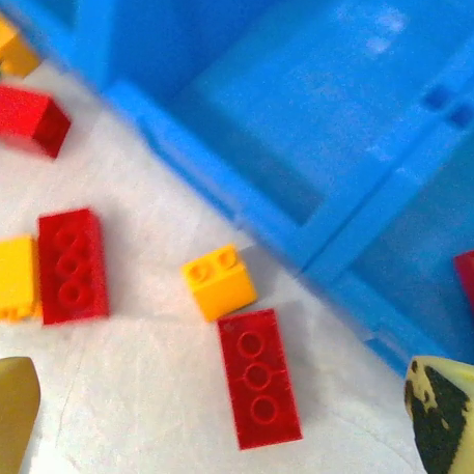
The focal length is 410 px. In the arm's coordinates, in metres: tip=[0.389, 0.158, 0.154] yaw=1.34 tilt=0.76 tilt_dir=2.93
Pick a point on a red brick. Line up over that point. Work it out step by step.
Red brick: pixel (260, 380)
Spot straight below the gripper: (225, 365)
Error right in the image ≈ 0.018 m
Error up in the image ≈ -0.007 m
Image right, in the arm's axes = (cos(yaw), sin(yaw)) = (cos(1.34), sin(1.34)) = (0.229, 0.973)
Image up, in the arm's axes = (-sin(yaw), cos(yaw)) = (-0.973, 0.229)
Move = error right × image right + error up × image up = 0.018 × (0.229, 0.973) + (-0.007) × (-0.973, 0.229) = (0.011, 0.016) m
New position = tip + move = (0.389, 0.158) + (0.011, 0.016) = (0.400, 0.174) m
Length of the move = √(0.011² + 0.016²) = 0.019 m
Lined up already (within 0.02 m)? 0.019 < 0.02, so yes
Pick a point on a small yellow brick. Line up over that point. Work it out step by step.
Small yellow brick: pixel (219, 282)
Spot straight below the gripper: (225, 365)
Error right in the image ≈ -0.003 m
Error up in the image ≈ 0.042 m
Image right, in the arm's axes = (cos(yaw), sin(yaw)) = (cos(1.34), sin(1.34)) = (0.229, 0.973)
Image up, in the arm's axes = (-sin(yaw), cos(yaw)) = (-0.973, 0.229)
Move = error right × image right + error up × image up = -0.003 × (0.229, 0.973) + 0.042 × (-0.973, 0.229) = (-0.042, 0.007) m
New position = tip + move = (0.389, 0.158) + (-0.042, 0.007) = (0.347, 0.165) m
Length of the move = √((-0.042)² + 0.007²) = 0.043 m
Lined up already (within 0.02 m)? 0.043 ≥ 0.02, so no
